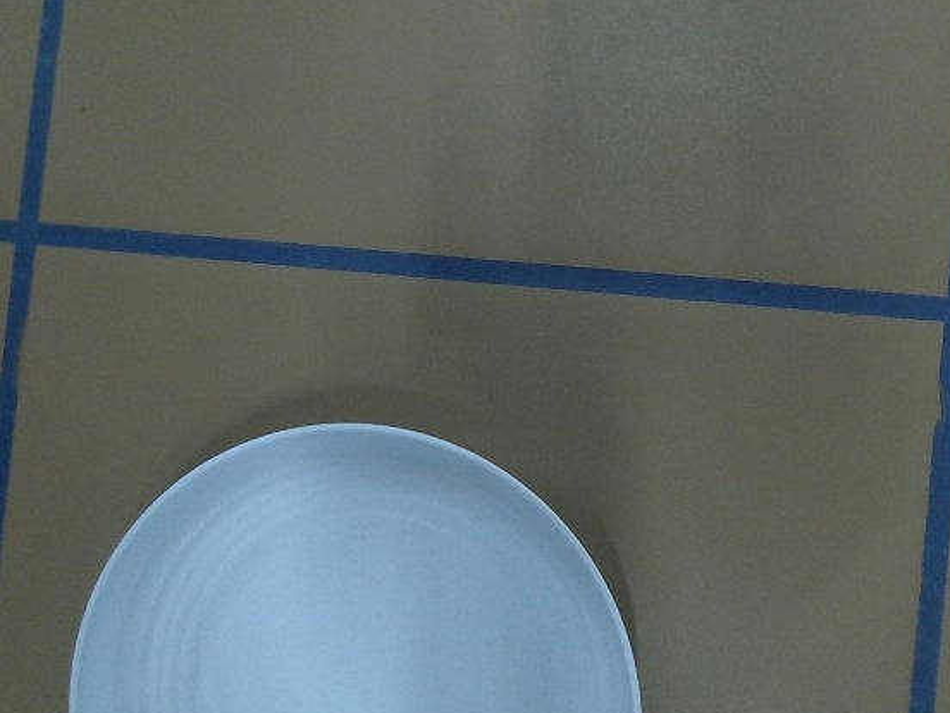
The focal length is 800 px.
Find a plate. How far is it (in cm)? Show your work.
Pixel: (346, 608)
Endpoints: (86, 608), (615, 608)
Size in pixels = 615 - 86 = 529 px
Physical size: about 21.7 cm
Depth = focal length * physical size / size in pixels = 800 * 21.7 / 529 = 32.8 cm
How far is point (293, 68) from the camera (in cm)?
35.1
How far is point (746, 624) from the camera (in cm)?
33.2
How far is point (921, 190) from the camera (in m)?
0.329
